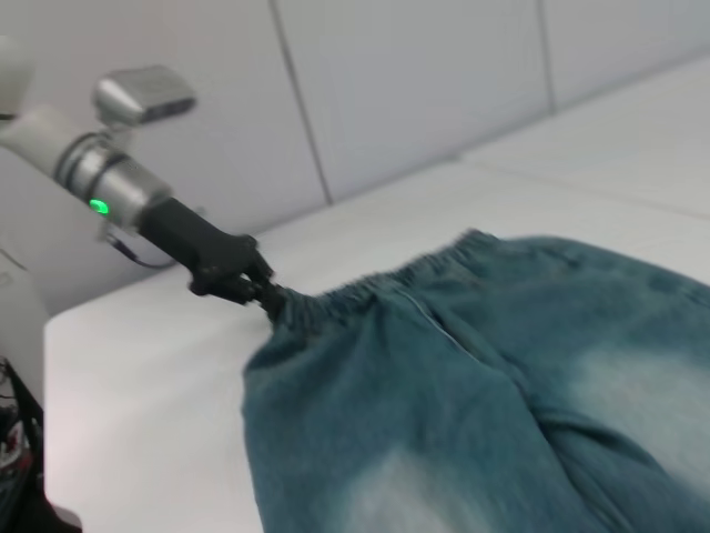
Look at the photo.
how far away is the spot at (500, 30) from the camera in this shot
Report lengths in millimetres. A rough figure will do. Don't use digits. Nine hundred forty-three millimetres.
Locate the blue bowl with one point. Not in view.
